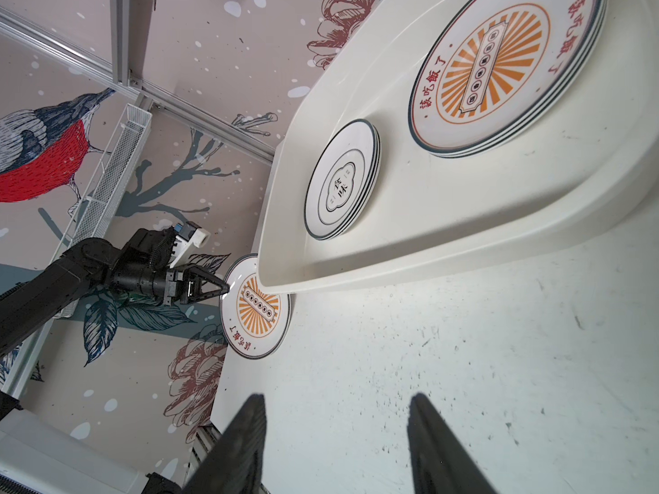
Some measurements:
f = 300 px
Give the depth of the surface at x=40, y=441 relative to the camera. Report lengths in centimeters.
About 40.2 centimeters.
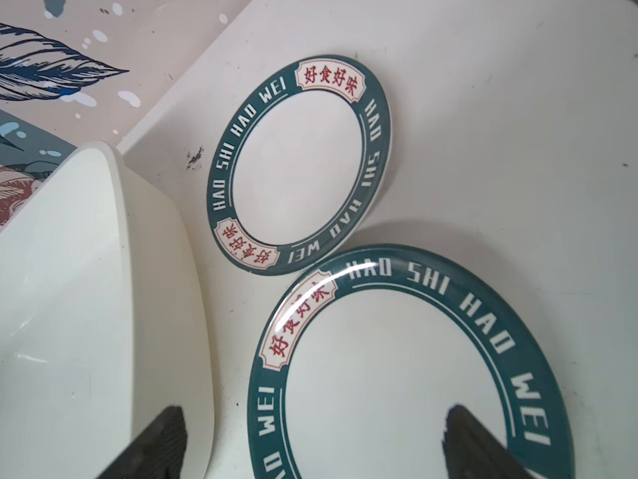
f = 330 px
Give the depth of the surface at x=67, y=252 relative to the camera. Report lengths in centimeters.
About 39.9 centimeters.
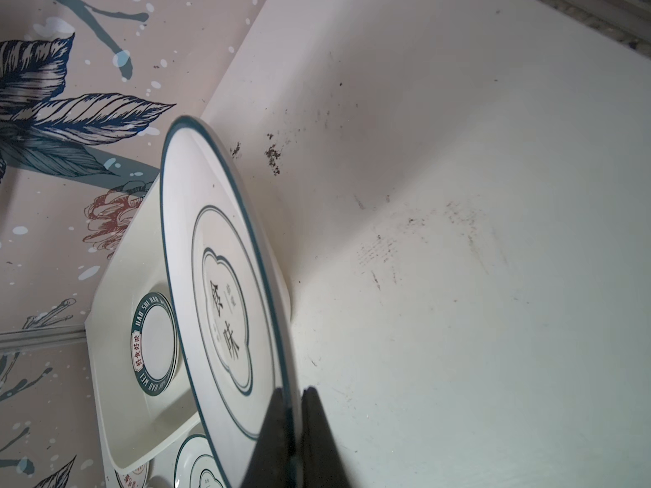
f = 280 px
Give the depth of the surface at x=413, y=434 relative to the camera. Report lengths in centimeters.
About 28.4 centimeters.
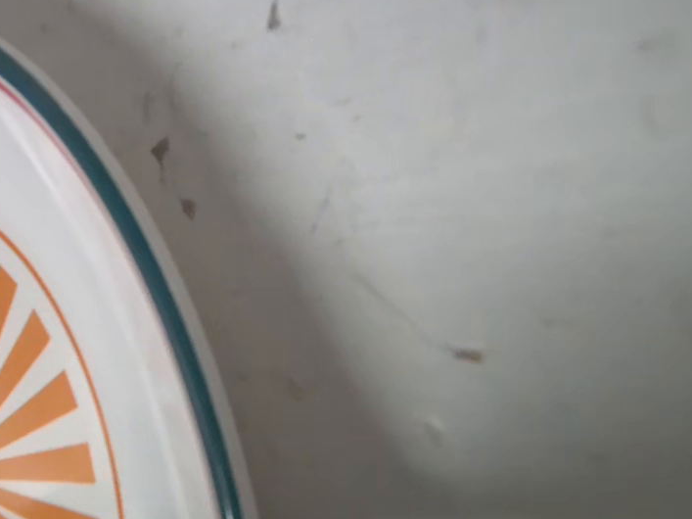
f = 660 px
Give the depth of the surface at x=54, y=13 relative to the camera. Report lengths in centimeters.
About 10.8 centimeters.
